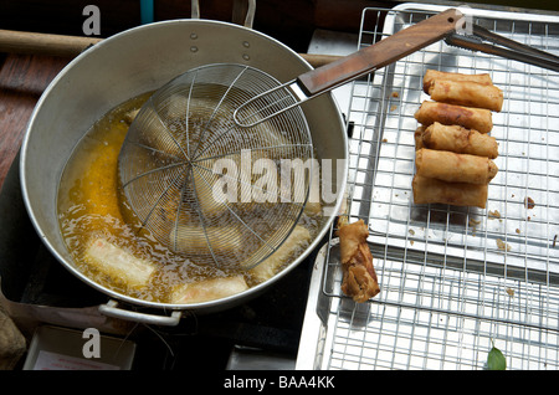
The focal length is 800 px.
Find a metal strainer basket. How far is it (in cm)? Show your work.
Location: (215, 167)
Endpoints: (193, 70), (242, 266)
Size in pixels = √((242 − 193)² + (266 − 70)²) = 202 px
Actual size ≈ 25.4 cm
Depth = focal length × actual size / size in pixels = 800 × 25.4 / 202 = 100.6 cm
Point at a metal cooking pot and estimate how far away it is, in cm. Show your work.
Location: (132, 80)
Endpoints: (22, 189), (298, 55)
Size in pixels = √((298 − 22)² + (189 − 55)²) = 307 px
Actual size ≈ 39.6 cm
Depth = focal length × actual size / size in pixels = 800 × 39.6 / 307 = 103.2 cm
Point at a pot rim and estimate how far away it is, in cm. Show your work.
Location: (149, 302)
Endpoints: (32, 111), (313, 250)
Size in pixels = √((313 − 32)² + (250 − 111)²) = 313 px
Actual size ≈ 34.4 cm
Depth = focal length × actual size / size in pixels = 800 × 34.4 / 313 = 87.9 cm
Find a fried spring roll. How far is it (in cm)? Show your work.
Location: (357, 262)
Endpoints: (350, 224), (363, 301)
Size in pixels = √((363 − 350)² + (301 − 224)²) = 78 px
Actual size ≈ 9.1 cm
Depth = focal length × actual size / size in pixels = 800 × 9.1 / 78 = 93.3 cm
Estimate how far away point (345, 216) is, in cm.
97.8
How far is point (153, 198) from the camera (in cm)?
99.6
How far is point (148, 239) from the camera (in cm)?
99.1
